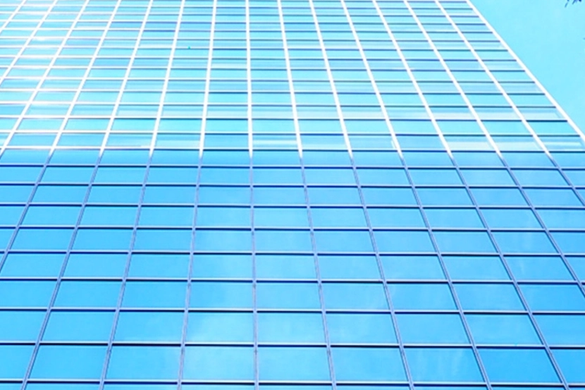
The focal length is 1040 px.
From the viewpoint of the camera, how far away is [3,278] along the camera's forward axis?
26789 mm

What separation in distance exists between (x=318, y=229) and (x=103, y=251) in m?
6.15

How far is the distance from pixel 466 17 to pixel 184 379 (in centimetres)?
3213

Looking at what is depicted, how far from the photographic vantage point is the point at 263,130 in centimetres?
3638

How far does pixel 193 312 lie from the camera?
2546cm

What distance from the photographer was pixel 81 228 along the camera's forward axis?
2965 centimetres

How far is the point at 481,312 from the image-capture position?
84.0 ft

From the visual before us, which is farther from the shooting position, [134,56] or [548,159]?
[134,56]

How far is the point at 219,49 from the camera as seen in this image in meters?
45.3

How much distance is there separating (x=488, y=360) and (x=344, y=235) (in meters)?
7.07

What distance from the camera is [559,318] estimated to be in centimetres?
2541

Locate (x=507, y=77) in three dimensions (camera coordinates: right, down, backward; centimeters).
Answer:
(852, -466, -4239)

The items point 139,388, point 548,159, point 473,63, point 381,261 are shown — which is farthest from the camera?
point 473,63

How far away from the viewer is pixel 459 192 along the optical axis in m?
32.2

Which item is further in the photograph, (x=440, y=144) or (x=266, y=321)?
(x=440, y=144)

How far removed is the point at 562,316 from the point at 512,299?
1.36 metres

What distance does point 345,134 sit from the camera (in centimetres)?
3619

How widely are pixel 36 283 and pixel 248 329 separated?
19.7 feet

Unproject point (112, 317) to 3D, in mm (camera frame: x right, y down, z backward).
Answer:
(-4425, 3004, -25102)

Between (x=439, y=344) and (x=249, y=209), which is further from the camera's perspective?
(x=249, y=209)

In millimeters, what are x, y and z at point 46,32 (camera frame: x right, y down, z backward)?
(-11274, -7431, -47394)

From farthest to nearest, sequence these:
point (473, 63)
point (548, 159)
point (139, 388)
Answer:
1. point (473, 63)
2. point (548, 159)
3. point (139, 388)

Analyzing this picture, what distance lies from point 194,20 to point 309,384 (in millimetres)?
29669
